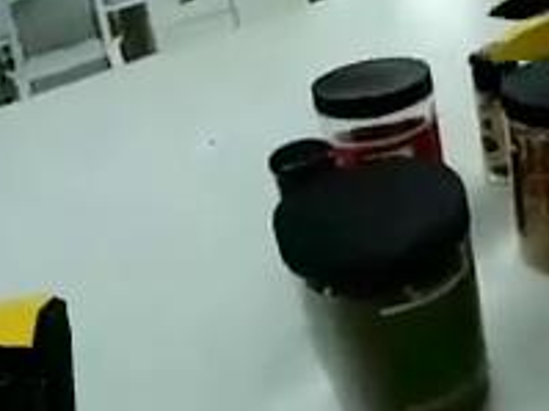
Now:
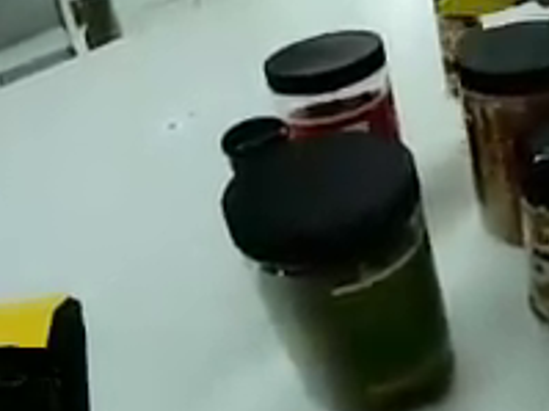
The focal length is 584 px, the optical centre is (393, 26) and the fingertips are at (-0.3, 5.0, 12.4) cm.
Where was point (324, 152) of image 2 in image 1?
[371, 176]
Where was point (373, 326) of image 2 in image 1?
[414, 348]
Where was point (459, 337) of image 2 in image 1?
[495, 362]
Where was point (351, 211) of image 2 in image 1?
[400, 235]
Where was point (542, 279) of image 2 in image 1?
out of view
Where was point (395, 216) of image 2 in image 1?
[445, 242]
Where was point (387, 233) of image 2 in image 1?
[435, 257]
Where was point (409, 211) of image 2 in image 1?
[459, 237]
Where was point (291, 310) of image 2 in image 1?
[335, 329]
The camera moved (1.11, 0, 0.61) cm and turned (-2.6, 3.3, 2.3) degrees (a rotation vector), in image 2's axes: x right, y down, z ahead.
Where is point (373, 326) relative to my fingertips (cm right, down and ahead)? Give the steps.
Match in image 1: (414, 348)
Lens distortion: too large to triangulate
Depth ≈ 21.7 cm
Right of the camera ≈ -0.8 cm
Down from the camera ≈ 12.3 cm
From the fingertips = (right, down, depth) - fingertips = (-0.8, 12.3, 21.7) - (-0.3, 5.0, 12.4) = (-0.5, 7.3, 9.3) cm
If I closed now, would that point be between the fingertips? no
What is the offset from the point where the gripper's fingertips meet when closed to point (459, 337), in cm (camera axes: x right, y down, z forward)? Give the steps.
Match in image 1: (495, 362)
Lens distortion: too large to triangulate
Depth ≈ 28.0 cm
Right of the camera ≈ 3.5 cm
Down from the camera ≈ 16.7 cm
From the fingertips = (right, down, depth) - fingertips = (3.5, 16.7, 28.0) - (-0.3, 5.0, 12.4) = (3.8, 11.7, 15.6) cm
If I closed now, would that point be between the fingertips? no
